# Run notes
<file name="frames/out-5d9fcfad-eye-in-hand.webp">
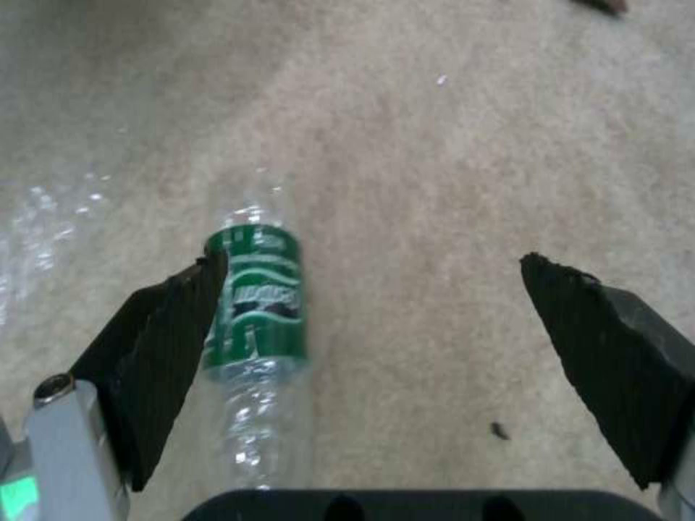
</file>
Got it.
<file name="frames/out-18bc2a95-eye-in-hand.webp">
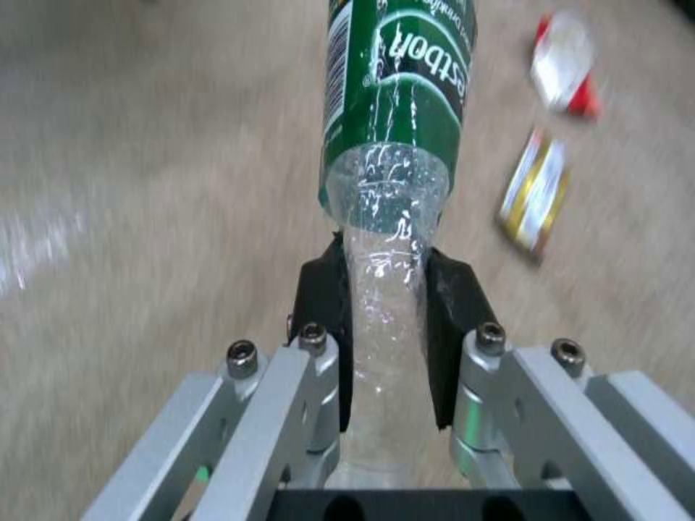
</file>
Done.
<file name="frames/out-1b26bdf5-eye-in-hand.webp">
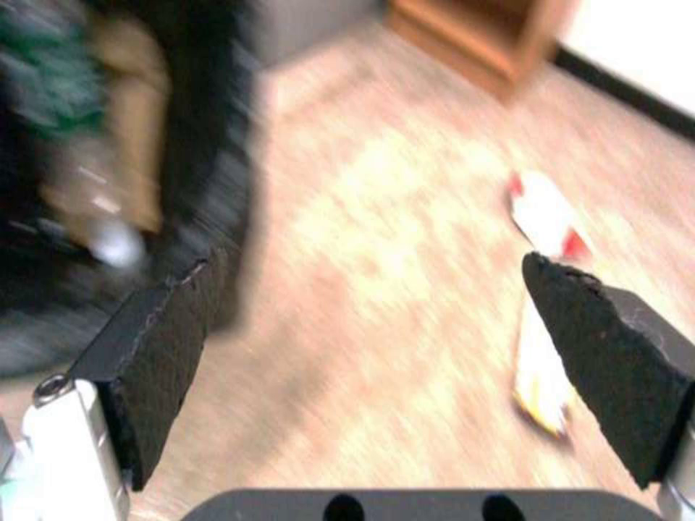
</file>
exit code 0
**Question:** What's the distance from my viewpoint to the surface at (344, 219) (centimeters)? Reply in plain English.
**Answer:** The surface at (344, 219) lies at roughly 62.7 cm from the camera.

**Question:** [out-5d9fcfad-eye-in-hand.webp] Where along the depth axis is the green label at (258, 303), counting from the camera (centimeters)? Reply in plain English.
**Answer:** The green label at (258, 303) appears at a camera distance of 17.3 cm.

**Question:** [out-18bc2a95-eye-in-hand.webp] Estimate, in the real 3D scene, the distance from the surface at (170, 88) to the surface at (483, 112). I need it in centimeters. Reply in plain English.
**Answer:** The surface at (483, 112) lies at a distance from the surface at (170, 88) of about 46.7 cm.

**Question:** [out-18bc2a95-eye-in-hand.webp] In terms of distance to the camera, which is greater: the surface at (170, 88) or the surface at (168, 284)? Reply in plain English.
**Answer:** For the surface at (170, 88) versus the surface at (168, 284), the deeper object is the surface at (170, 88).

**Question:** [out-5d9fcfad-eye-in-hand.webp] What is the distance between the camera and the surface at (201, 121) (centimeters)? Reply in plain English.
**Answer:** Relative to the camera, the surface at (201, 121) sits at a depth of 28.1 cm.

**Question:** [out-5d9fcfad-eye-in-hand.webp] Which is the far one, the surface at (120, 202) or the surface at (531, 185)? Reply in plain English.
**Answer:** Depth comparison of the surface at (120, 202) and the surface at (531, 185): the farther is the surface at (531, 185).

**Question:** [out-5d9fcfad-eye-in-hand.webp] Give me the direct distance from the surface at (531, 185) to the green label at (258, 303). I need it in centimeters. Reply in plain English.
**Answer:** As the crow flies, the surface at (531, 185) to the green label at (258, 303) is 23.9 cm.

